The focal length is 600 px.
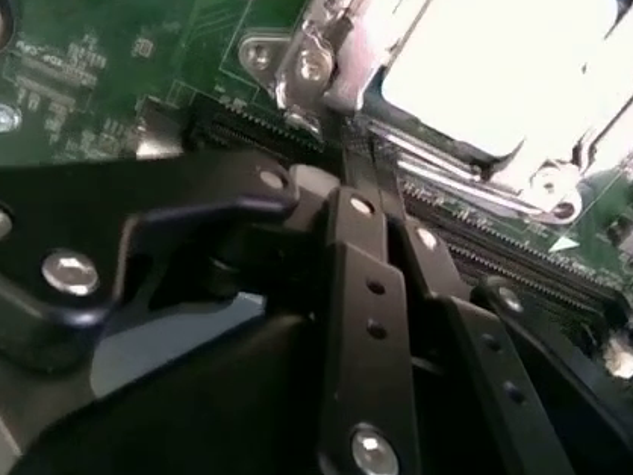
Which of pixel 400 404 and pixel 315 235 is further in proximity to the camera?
pixel 315 235

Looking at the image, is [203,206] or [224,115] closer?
[203,206]

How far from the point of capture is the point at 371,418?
0.225ft

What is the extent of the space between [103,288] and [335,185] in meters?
0.07

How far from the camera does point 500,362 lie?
8.9cm

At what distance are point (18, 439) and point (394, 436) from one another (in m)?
0.04

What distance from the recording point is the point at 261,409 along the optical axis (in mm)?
73

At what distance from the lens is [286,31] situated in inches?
5.53

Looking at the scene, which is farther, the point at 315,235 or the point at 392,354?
the point at 315,235

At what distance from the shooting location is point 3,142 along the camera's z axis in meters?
0.16

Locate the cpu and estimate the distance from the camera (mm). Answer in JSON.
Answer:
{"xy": [511, 23], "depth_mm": 131}

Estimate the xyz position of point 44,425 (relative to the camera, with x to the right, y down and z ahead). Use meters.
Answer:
(-0.029, 0.020, 0.065)

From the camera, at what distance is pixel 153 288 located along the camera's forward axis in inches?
3.85

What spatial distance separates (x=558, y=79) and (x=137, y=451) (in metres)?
0.12

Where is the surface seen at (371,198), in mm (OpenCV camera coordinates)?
(11, -8, 123)

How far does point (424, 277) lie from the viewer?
0.11 metres

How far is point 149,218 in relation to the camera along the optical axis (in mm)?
87

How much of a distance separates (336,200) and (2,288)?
2.49 inches
